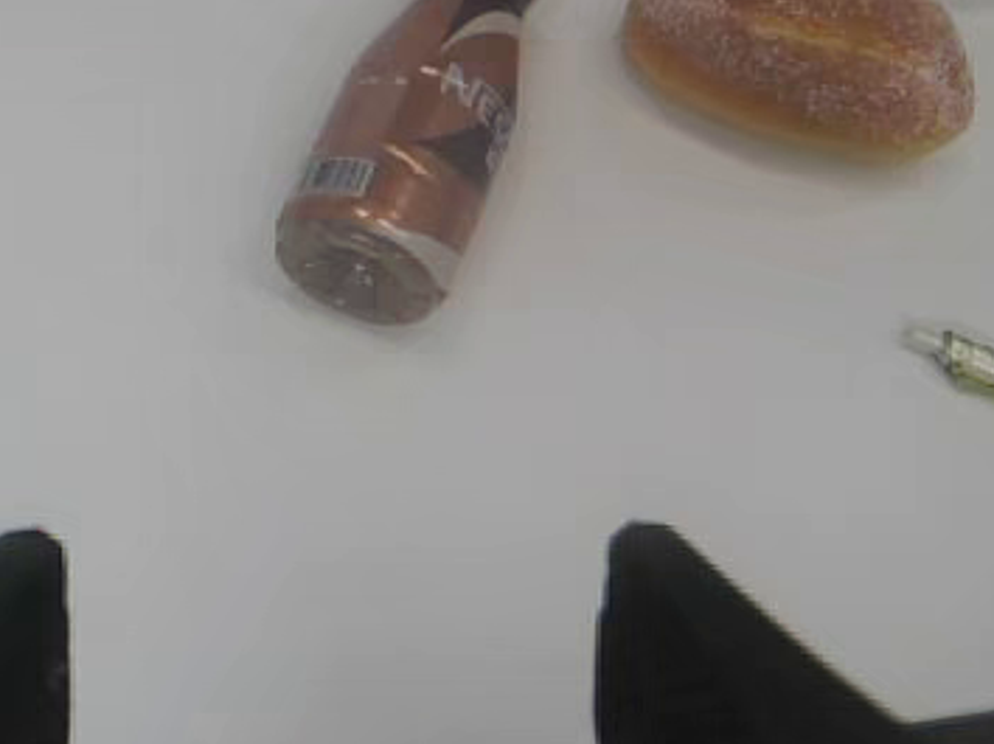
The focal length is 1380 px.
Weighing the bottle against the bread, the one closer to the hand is the bottle.
